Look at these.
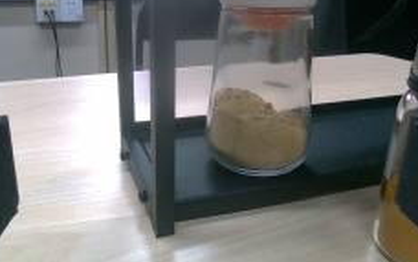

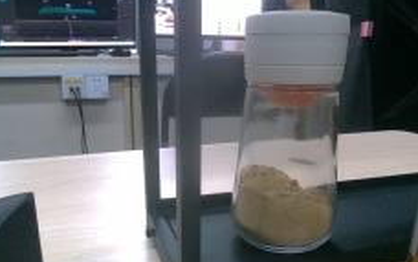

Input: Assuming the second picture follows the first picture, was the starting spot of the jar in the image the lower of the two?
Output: no
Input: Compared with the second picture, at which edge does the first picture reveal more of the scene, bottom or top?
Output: bottom
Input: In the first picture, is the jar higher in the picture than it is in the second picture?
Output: yes
